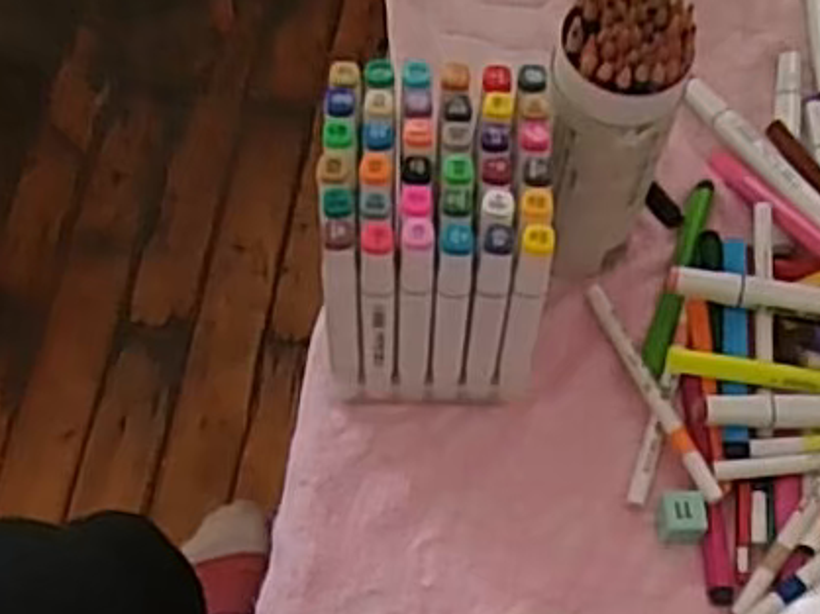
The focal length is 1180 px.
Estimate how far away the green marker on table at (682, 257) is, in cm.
66.0
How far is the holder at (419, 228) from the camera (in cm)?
57.8
